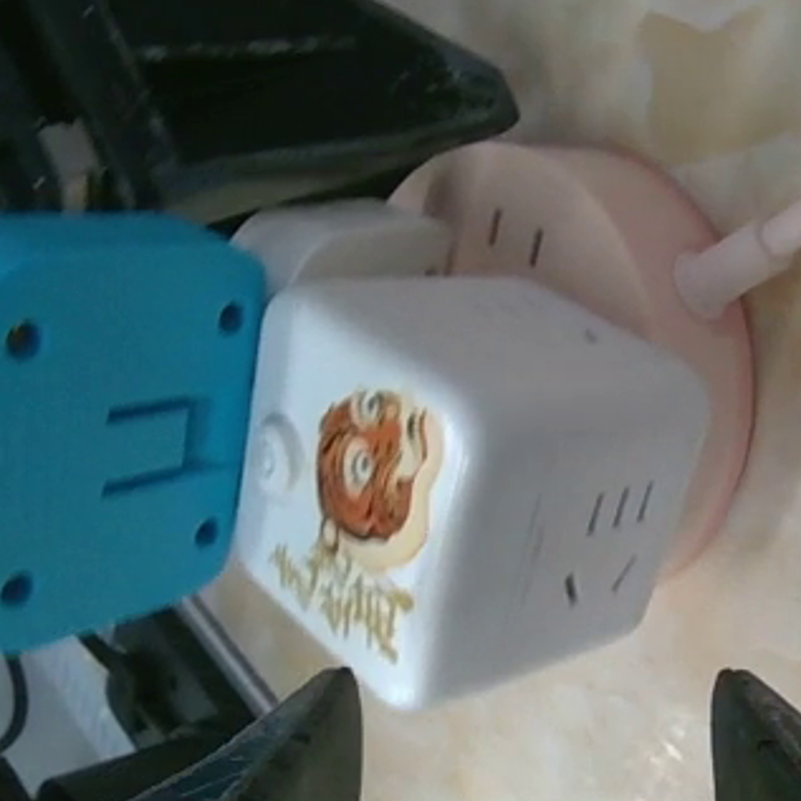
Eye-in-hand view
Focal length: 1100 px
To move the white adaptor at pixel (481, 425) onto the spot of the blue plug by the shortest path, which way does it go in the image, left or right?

Left.

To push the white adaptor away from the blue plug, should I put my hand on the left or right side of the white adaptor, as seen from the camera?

Left.

